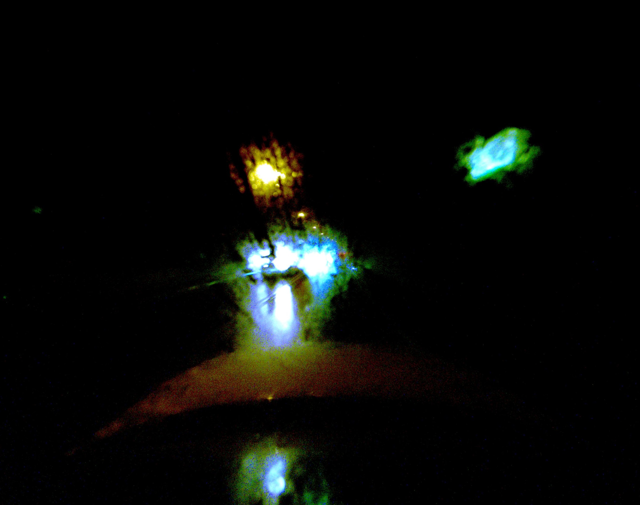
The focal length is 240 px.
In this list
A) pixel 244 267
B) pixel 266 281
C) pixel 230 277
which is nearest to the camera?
pixel 230 277

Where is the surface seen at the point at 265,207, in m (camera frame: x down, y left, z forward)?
(-3.25, 4.42, 17.89)

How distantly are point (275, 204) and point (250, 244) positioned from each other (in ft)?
19.7

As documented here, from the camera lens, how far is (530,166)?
11.9 feet

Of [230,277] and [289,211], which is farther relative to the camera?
[289,211]

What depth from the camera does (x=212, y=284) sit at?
1179 cm

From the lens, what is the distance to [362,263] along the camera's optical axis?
24.2 meters

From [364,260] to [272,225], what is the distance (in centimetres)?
1084

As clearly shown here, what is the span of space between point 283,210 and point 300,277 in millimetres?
7144

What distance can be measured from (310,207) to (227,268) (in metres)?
7.56

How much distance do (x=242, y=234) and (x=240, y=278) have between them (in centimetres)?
564

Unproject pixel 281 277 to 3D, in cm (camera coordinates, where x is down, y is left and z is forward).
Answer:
(172, 285, 1589)

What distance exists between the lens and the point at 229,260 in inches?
681

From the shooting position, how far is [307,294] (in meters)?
8.97

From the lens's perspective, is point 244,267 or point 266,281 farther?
point 244,267

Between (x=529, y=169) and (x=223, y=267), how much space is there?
16248 mm

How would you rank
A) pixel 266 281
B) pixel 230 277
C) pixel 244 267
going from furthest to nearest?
pixel 244 267, pixel 266 281, pixel 230 277

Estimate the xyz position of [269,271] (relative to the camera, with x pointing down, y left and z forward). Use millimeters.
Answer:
(1334, 3653, 15951)

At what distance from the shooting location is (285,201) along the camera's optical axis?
15.3 m

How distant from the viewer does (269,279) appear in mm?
16094

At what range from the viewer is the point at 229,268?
1697 cm

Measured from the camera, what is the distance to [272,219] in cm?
2308
